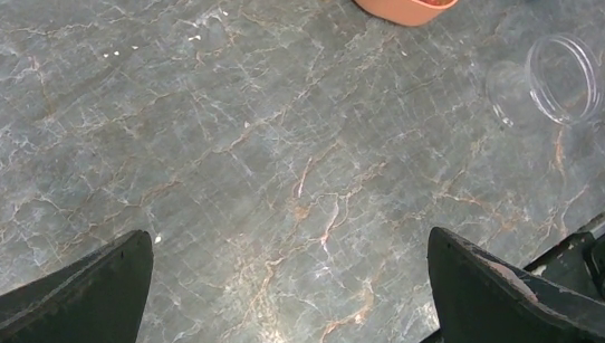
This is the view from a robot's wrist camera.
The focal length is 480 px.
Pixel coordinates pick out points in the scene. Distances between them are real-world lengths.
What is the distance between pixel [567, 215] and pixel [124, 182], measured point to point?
Straight line: 419 mm.

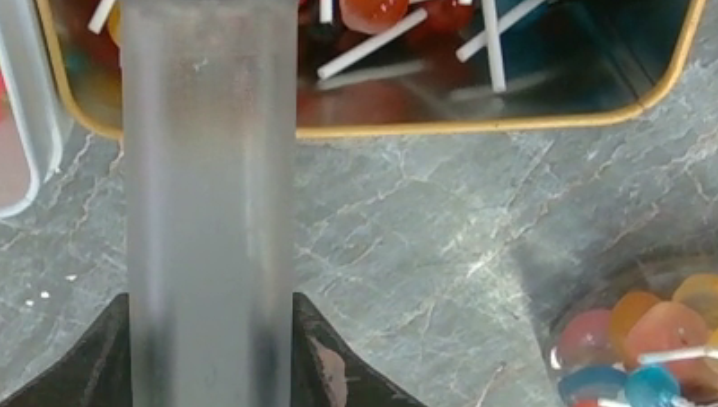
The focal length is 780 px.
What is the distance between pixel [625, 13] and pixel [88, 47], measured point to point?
Straight line: 107 mm.

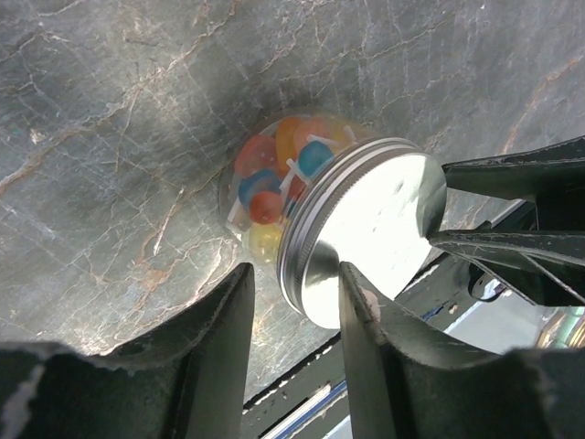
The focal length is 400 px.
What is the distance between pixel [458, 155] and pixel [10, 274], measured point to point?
Straight line: 276 mm.

